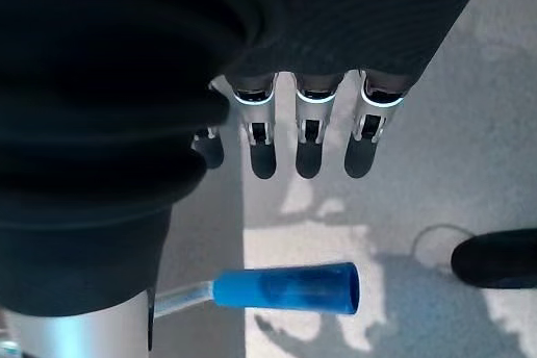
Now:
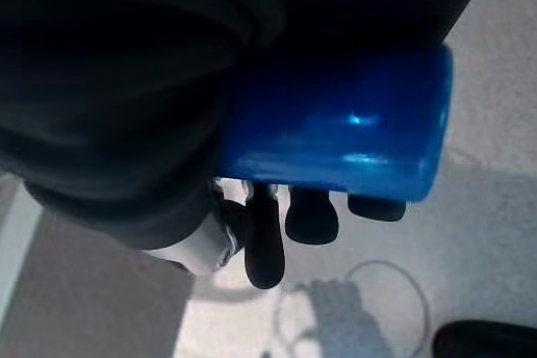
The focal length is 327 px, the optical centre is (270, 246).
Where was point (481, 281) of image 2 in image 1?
[483, 200]
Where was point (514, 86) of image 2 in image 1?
[480, 16]
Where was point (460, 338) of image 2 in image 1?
[473, 252]
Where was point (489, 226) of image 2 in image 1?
[482, 150]
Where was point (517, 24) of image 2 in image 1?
out of view
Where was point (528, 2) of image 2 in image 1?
out of view
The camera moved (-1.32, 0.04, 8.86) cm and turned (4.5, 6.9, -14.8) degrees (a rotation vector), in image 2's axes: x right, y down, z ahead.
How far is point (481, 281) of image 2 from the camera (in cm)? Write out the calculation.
Match in image 1: (483, 200)
Lens distortion: small
Corrected for the turn = (483, 200) rotated by (-4.5, -6.9, 14.8) degrees = (432, 275)
Shift in x = 432 - 481 = -49 px
Pixels from centre = 432 - 270 = 162 px
Depth = (focal length * move right - pixels from centre * move ahead) / shift = (327 * (-1.32) - 162 * 8.86) / (-49) = (-431.64 - 1435.32) / (-49) = -1866.96 / (-49) = 38.1 cm
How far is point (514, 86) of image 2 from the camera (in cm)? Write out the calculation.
Match in image 1: (480, 16)
Lens distortion: small
Corrected for the turn = (480, 16) rotated by (-4.5, -6.9, 14.8) degrees = (463, 115)
Shift in x = 463 - 514 = -51 px
Pixels from centre = 463 - 270 = 193 px
Depth = (focal length * move right - pixels from centre * move ahead) / shift = (327 * (-1.32) - 193 * 8.86) / (-51) = (-431.64 - 1709.98) / (-51) = -2141.62 / (-51) = 42.0 cm
